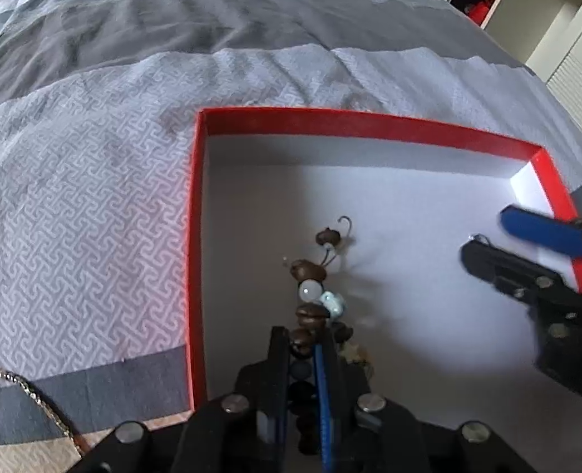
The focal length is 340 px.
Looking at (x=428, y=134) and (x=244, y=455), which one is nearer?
(x=244, y=455)

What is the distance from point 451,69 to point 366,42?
0.083 m

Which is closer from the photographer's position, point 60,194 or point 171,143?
point 60,194

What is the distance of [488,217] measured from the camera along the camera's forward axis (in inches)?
7.10

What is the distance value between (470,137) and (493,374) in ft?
0.410

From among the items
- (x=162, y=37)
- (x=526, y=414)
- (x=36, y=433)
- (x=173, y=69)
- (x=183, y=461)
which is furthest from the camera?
(x=162, y=37)

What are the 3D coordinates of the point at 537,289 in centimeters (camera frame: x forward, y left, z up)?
(10.9, -9.8, -2.0)

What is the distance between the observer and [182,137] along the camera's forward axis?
163 millimetres

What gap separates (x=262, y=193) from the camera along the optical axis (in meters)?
0.155

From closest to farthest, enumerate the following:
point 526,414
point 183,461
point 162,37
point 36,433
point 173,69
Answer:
point 183,461, point 36,433, point 526,414, point 173,69, point 162,37

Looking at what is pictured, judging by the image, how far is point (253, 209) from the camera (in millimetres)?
150

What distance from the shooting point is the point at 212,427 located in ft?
0.216

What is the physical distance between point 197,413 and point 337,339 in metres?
0.063

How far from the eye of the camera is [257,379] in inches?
3.45

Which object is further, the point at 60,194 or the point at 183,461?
the point at 60,194

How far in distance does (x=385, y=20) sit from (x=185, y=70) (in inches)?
9.72

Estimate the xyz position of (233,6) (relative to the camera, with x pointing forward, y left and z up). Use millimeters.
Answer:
(260, 54, 212)

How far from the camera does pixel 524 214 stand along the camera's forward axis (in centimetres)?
15.2

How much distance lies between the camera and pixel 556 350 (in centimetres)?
8.4

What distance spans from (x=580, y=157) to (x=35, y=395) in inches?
18.66

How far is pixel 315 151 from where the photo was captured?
0.527 ft

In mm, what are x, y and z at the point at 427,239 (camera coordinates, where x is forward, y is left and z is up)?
(163, -69, -1)

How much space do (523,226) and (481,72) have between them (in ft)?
0.728
